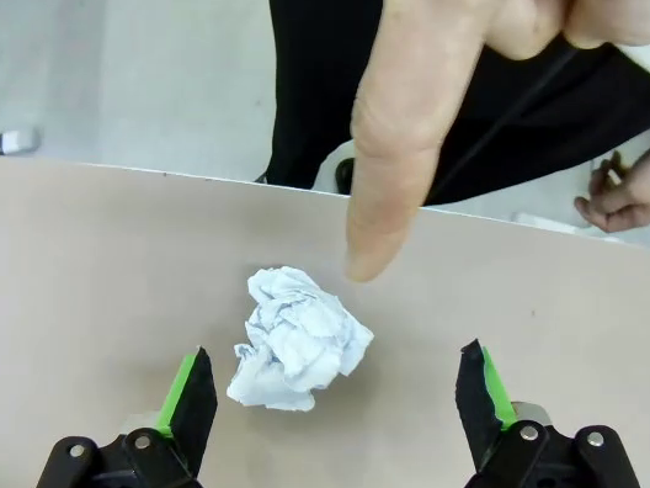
Who's closer to the camera, the crumpled white paper ball at <299, 338> or point <159, 282>?
Answer:
the crumpled white paper ball at <299, 338>
Report the point-to-point distance between the table at <58, 261> and the crumpled white paper ball at <299, 338>. Give it in cm.
Answer:
11.2 cm
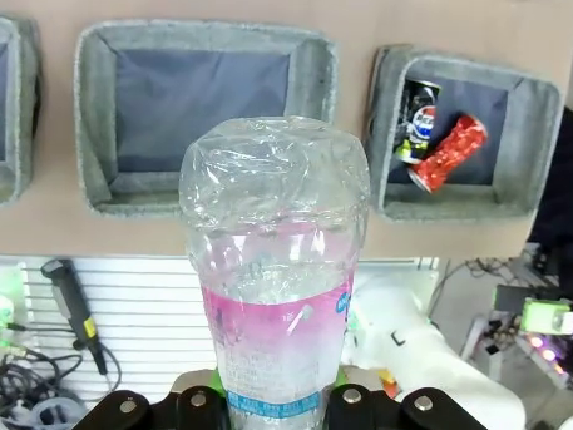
Who's closer to the camera, point <123, 268> or the bottle at <275, 283>?
Answer:
the bottle at <275, 283>
Report the point-to-point distance between point <304, 421> and the bottle at <275, 283>. Give it in cm.
Answer:
4.4 cm
